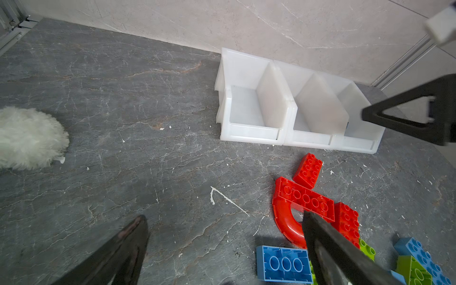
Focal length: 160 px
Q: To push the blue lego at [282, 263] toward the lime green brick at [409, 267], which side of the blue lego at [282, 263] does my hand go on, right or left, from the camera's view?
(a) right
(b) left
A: (b)
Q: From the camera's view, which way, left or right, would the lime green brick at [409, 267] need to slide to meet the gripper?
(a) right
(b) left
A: (b)
